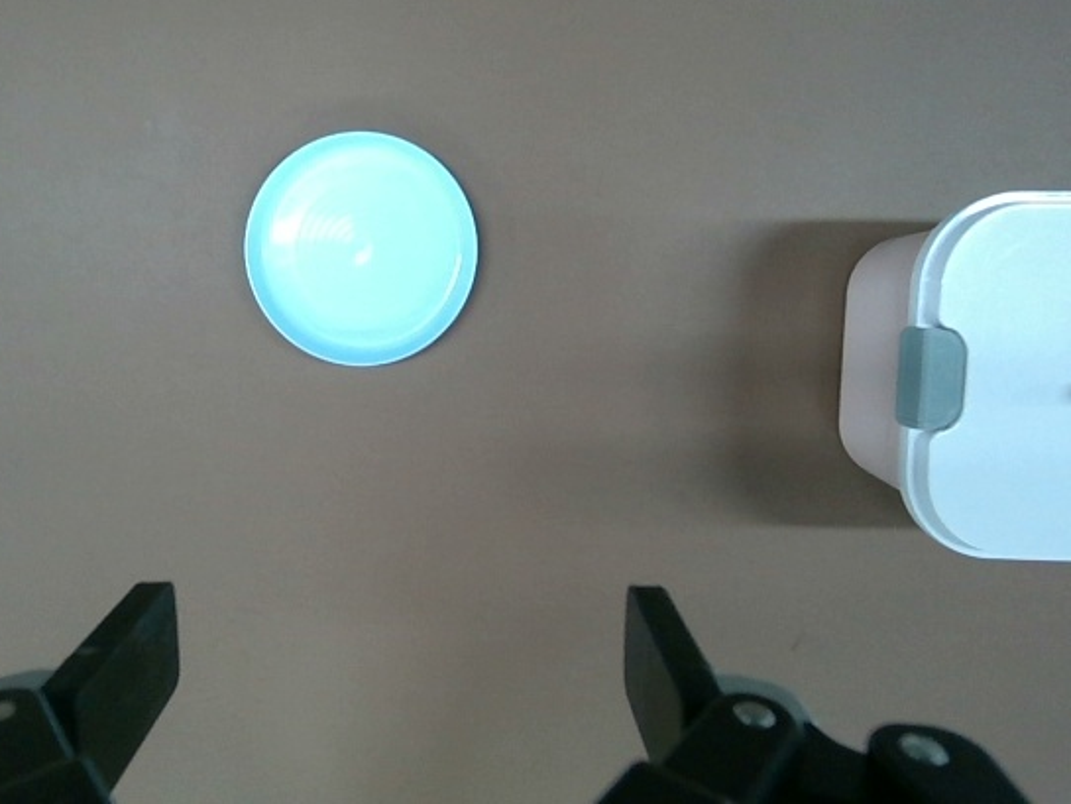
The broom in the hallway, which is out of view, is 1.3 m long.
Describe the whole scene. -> A round, light blue plate lies on a plain grey-brown surface, towards the upper left. A pale container with a lid and a grey clip is partly cut off at the right edge. Two black gripper fingers reach in from the bottom of the view.
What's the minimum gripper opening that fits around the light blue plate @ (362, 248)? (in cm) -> 18.7 cm
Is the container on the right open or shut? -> Shut
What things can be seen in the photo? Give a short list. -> A light blue plate, a white lidded container, black gripper fingers
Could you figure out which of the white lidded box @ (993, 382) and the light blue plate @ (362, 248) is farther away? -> the light blue plate
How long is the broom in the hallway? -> 1.3 m
